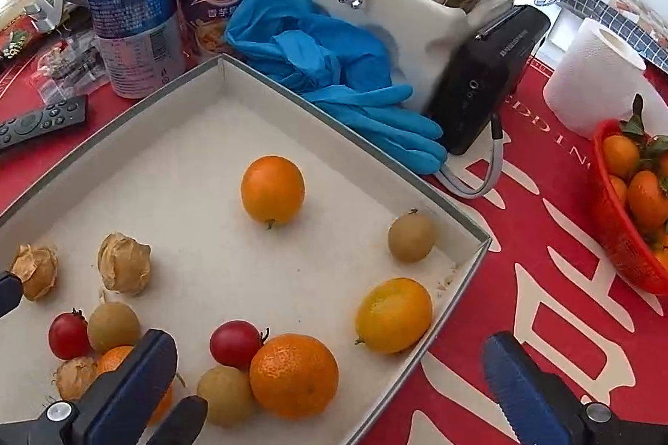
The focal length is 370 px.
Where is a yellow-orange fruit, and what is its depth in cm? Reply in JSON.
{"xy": [394, 314], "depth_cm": 15.7}
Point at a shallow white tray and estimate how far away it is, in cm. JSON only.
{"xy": [469, 263], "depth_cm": 18.6}
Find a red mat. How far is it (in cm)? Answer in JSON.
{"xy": [535, 236], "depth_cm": 23.0}
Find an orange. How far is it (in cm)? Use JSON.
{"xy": [293, 376], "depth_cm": 13.6}
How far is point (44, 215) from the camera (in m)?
0.18
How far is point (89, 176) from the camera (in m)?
0.20
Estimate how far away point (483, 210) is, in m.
0.24
